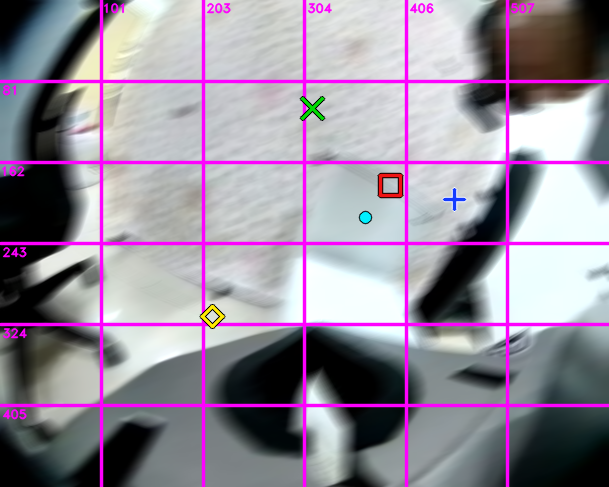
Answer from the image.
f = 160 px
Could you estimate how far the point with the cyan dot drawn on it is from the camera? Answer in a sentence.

Measured from the camera, the point with the cyan dot drawn on it is 40.6 centimeters away.

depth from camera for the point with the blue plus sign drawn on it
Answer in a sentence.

Relative to the camera, the point with the blue plus sign drawn on it sits at a depth of 63.1 centimeters.

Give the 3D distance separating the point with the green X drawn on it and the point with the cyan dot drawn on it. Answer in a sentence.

The direct distance between the point with the green X drawn on it and the point with the cyan dot drawn on it works out to 41.3 centimeters.

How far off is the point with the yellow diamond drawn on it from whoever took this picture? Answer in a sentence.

The point with the yellow diamond drawn on it is at a depth of 59.4 centimeters.

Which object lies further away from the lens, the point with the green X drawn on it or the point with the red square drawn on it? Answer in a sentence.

Of the point with the green X drawn on it and the point with the red square drawn on it, the one farther from the camera is the point with the green X drawn on it.

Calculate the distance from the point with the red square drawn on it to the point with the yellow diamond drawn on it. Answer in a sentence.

The estimated distance from the point with the yellow diamond drawn on it to the point with the red square drawn on it is 76.6 centimeters.

